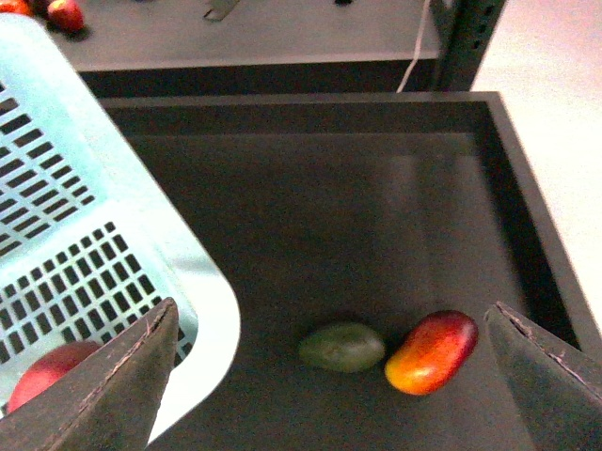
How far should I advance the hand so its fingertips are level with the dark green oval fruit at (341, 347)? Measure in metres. Roughly 0.223 metres
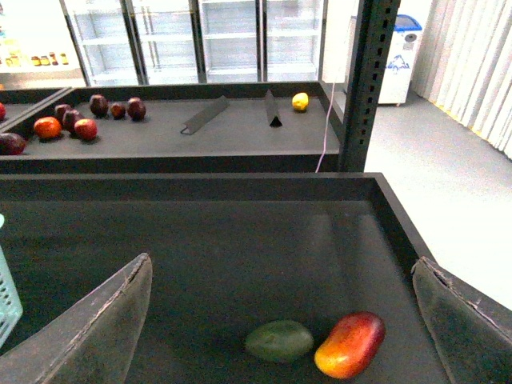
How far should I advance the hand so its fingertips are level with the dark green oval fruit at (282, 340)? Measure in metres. Roughly 0.213 metres
